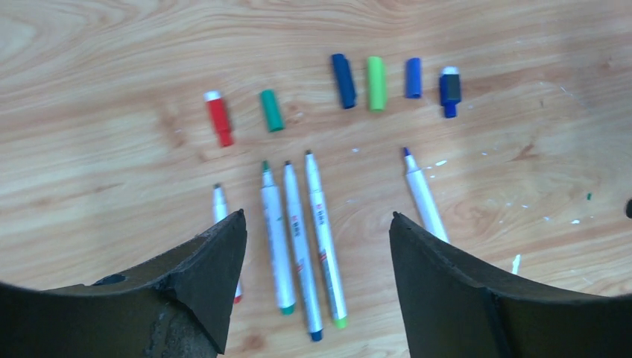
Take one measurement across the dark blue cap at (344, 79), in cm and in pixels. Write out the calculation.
True size ≈ 4.2 cm
Edges: (338, 53), (351, 107)
Apparent size = √((351 − 338)² + (107 − 53)²) = 56 px
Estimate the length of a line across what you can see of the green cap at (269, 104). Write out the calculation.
True size ≈ 3.2 cm
Edges: (265, 90), (277, 130)
Apparent size = √((277 − 265)² + (130 − 90)²) = 42 px
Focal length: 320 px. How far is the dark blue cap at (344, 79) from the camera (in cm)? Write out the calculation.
Distance = focal length × true size / apparent size = 320 × 4.2 / 56 = 24.0 cm
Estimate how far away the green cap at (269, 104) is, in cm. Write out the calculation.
Distance = focal length × true size / apparent size = 320 × 3.2 / 42 = 24.4 cm
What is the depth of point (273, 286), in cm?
23.8
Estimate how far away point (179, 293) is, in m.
0.077
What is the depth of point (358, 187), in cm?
25.0
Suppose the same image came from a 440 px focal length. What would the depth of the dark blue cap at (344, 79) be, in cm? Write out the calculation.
Distance = focal length × true size / apparent size = 440 × 4.2 / 56 = 33.0 cm
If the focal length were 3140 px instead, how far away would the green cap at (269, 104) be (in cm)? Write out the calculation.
Distance = focal length × true size / apparent size = 3140 × 3.2 / 42 = 239.2 cm
